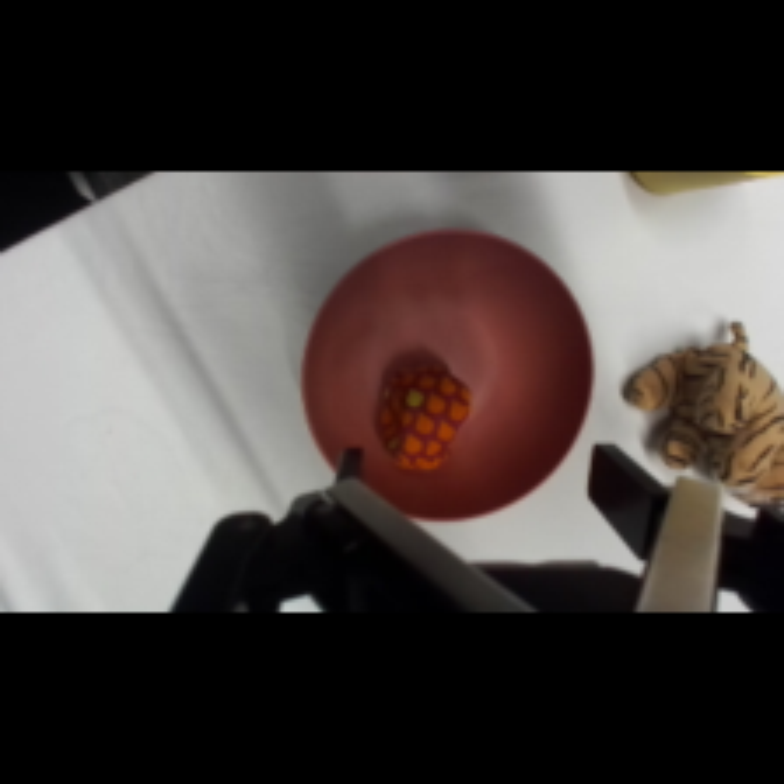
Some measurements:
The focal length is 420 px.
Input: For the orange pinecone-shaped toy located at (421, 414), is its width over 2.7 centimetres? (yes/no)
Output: Yes.
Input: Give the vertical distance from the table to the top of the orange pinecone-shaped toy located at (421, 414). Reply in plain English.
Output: The top of the orange pinecone-shaped toy located at (421, 414) is 4.8 centimetres above the table.
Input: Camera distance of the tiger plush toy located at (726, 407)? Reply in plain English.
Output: Along the camera's viewing axis, the tiger plush toy located at (726, 407) is 24.2 centimetres out.
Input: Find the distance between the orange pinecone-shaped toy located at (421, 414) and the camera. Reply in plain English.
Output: From the lens, the orange pinecone-shaped toy located at (421, 414) is about 26.0 centimetres away.
